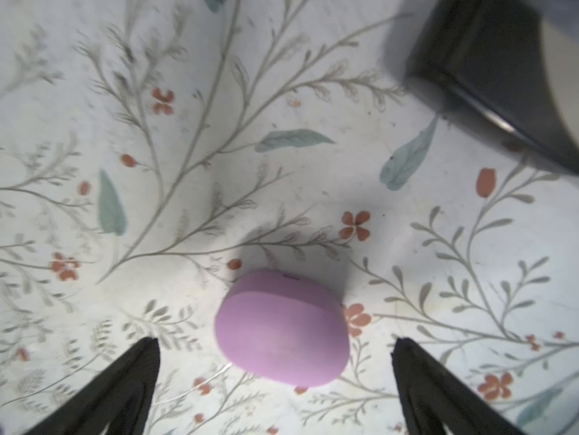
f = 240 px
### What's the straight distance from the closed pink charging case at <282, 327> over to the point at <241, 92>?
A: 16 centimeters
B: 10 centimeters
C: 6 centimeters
B: 10 centimeters

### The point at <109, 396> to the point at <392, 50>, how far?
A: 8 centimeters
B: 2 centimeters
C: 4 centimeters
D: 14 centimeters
D: 14 centimeters

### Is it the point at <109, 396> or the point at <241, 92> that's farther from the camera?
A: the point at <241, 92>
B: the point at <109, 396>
A: the point at <241, 92>

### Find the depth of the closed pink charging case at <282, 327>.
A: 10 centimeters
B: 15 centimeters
A: 10 centimeters

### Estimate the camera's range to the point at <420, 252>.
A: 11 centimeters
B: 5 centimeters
A: 11 centimeters

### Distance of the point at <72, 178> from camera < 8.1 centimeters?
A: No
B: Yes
A: No

